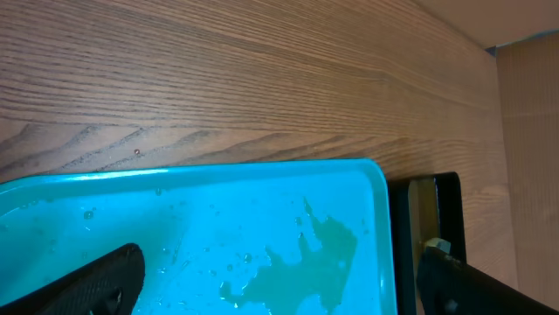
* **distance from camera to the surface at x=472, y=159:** 66 cm
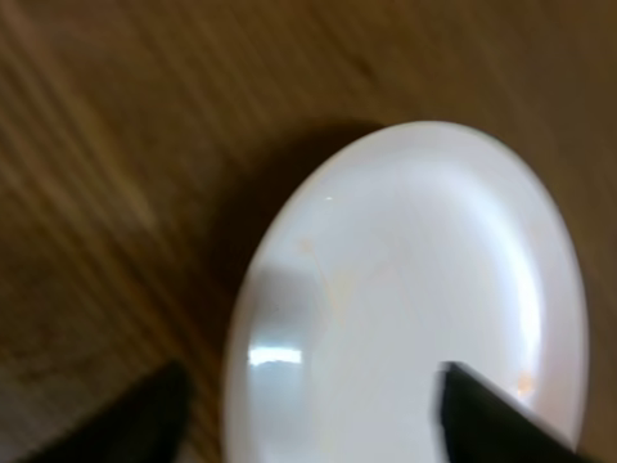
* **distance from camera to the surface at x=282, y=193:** 18 cm
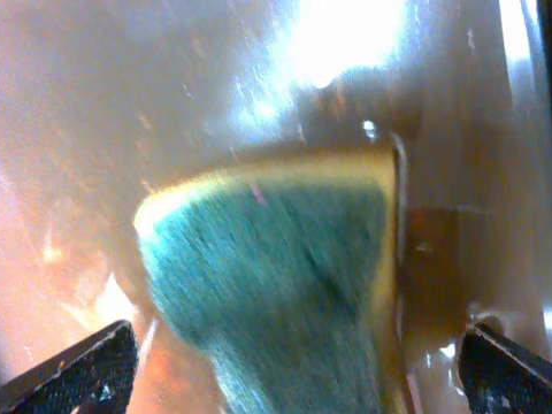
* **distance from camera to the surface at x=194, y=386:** 11 cm
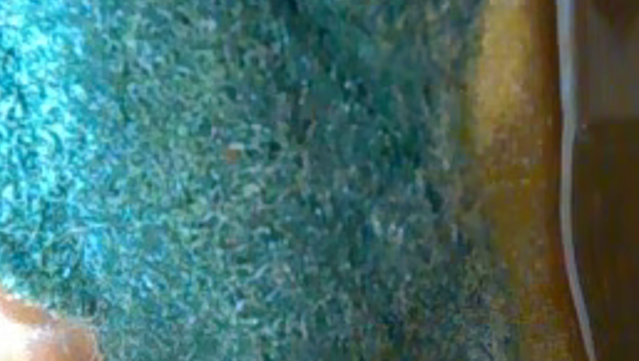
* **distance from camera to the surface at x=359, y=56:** 8 cm
